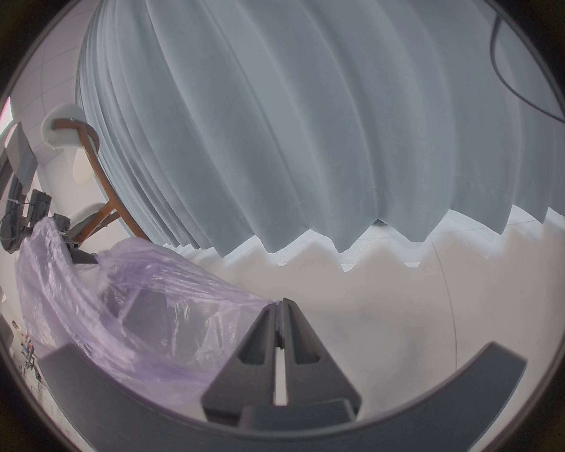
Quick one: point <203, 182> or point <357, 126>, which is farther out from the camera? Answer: Point <203, 182>
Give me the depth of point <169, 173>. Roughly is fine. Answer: 0.37 m
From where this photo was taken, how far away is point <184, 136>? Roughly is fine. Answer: 0.35 m
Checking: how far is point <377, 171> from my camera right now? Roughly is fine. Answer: 0.27 m
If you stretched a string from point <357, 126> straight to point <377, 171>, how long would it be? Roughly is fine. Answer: 0.10 m
